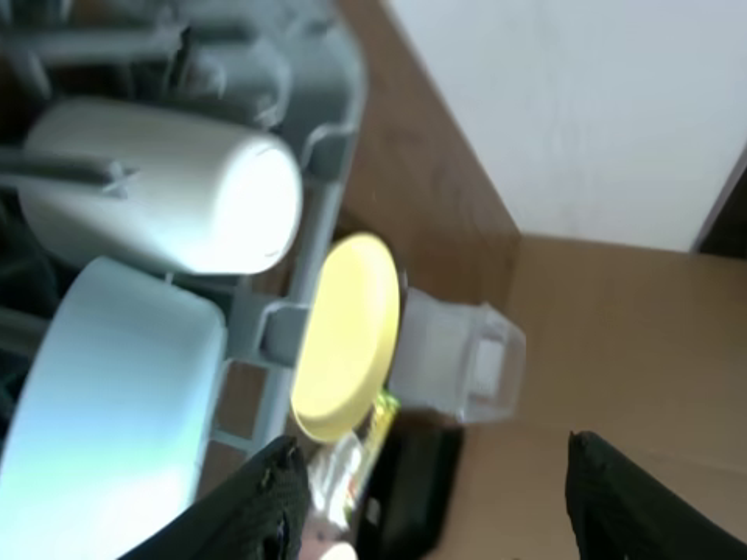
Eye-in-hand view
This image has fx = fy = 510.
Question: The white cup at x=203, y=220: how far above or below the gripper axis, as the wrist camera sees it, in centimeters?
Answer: Up: 1.2cm

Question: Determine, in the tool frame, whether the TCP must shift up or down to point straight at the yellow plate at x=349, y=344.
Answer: Down

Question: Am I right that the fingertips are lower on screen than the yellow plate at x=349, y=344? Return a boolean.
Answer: True

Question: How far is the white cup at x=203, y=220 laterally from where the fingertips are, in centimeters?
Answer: Left: 8.1cm

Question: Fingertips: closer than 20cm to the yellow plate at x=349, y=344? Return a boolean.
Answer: False

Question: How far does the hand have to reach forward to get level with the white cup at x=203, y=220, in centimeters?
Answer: 10.1cm

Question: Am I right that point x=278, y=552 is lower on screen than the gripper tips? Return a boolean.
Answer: True

